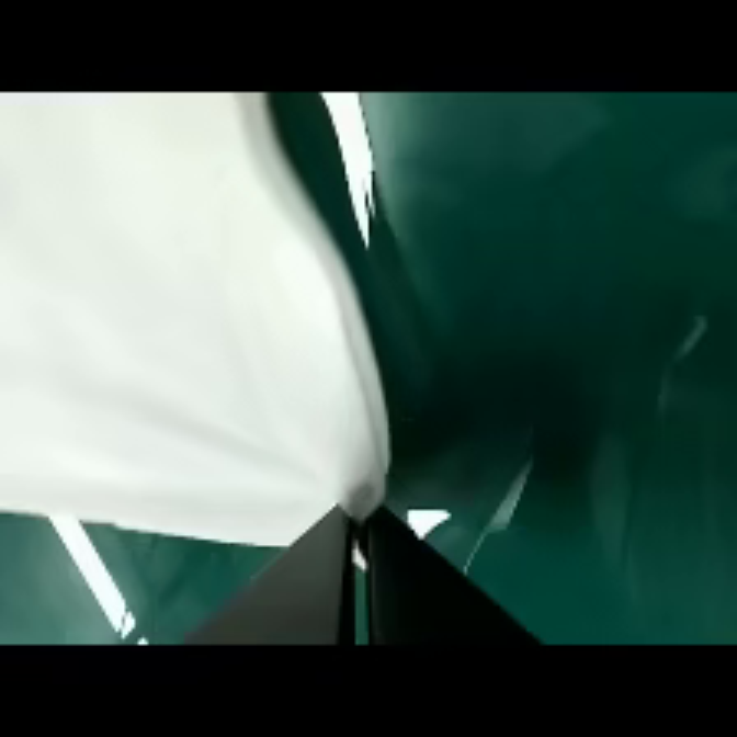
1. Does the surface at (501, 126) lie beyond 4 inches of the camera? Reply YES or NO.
YES
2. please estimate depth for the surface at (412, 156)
13.5 centimetres
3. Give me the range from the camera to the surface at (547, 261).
13.9 centimetres
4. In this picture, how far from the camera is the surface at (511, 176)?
13.2 centimetres
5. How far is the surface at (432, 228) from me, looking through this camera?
14.2 centimetres
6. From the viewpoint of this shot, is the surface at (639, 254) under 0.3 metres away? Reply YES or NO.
YES
